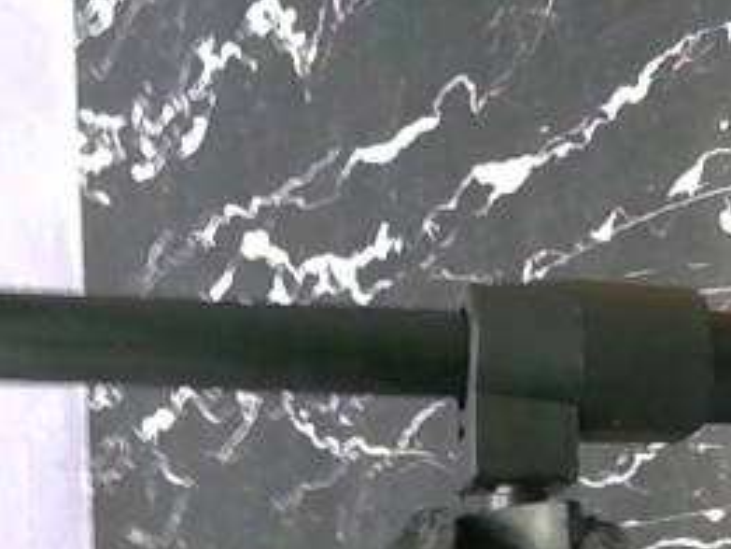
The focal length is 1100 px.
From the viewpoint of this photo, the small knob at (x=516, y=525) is 5.2 in away.
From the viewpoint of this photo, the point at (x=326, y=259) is 18.4 in away.
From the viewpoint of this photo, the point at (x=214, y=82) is 22.2 in away.
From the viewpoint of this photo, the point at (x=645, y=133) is 13.2 in away.
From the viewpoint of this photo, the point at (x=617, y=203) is 13.4 in away.
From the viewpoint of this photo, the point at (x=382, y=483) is 16.4 in away.
